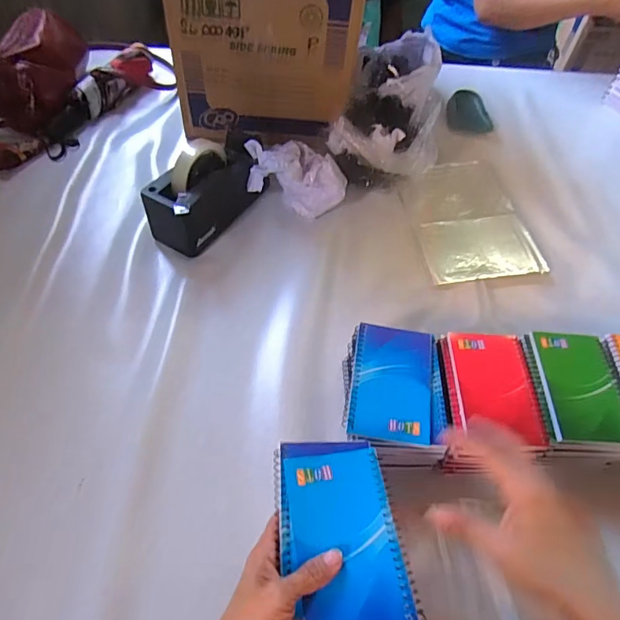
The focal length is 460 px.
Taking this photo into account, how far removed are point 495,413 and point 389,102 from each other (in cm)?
50.3

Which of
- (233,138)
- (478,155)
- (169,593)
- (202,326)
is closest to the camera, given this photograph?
(169,593)

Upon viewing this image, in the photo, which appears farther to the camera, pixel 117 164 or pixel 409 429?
pixel 117 164

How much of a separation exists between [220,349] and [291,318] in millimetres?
101

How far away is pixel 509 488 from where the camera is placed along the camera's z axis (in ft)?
1.146

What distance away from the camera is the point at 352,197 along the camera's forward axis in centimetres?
73.5

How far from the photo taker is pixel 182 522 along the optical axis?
0.456 meters

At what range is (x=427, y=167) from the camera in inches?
28.32

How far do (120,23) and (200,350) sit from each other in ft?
5.355

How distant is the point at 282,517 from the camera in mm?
375

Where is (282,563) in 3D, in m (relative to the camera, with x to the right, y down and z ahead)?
(-0.022, 0.198, 0.357)

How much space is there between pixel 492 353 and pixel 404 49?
2.252 feet

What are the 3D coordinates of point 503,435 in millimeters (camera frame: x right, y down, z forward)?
(162, 105, 385)

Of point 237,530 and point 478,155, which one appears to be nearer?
point 237,530

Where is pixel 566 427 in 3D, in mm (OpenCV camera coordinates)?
(267, 122, 477)

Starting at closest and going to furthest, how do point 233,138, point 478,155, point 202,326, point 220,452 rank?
point 220,452 → point 202,326 → point 233,138 → point 478,155

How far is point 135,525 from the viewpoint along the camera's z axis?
0.454 meters

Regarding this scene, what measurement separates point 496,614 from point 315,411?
0.847 ft

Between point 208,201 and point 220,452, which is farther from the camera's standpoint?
point 208,201

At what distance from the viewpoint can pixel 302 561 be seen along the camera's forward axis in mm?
355

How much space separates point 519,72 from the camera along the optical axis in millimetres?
965

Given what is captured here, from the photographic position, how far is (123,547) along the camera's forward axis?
442mm

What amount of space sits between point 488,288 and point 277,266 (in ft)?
0.982
